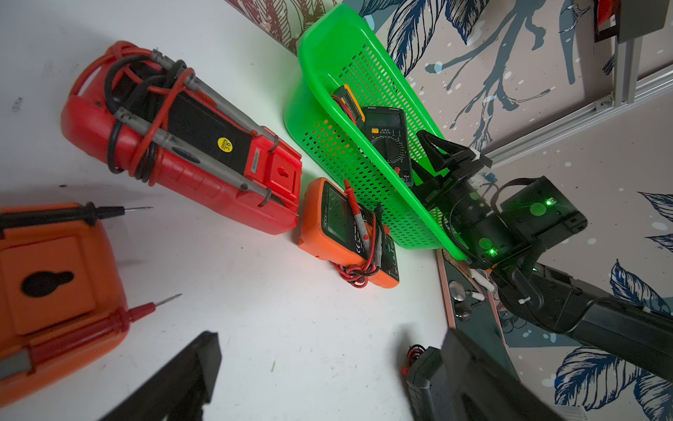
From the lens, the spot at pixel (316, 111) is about 27.2 centimeters away.
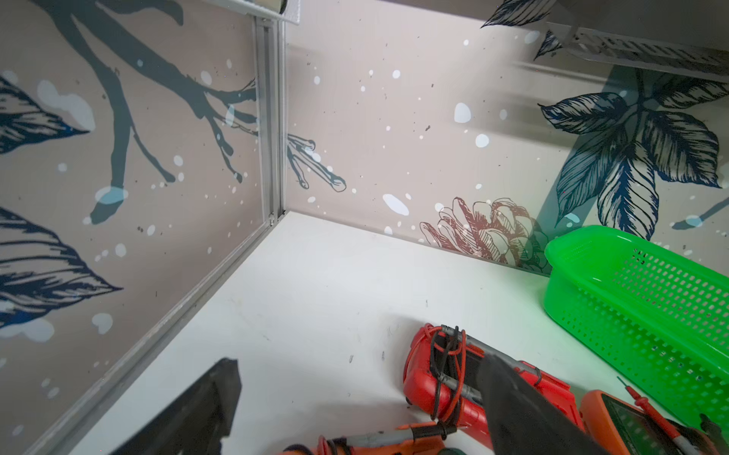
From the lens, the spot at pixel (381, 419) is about 25.7 centimeters away.
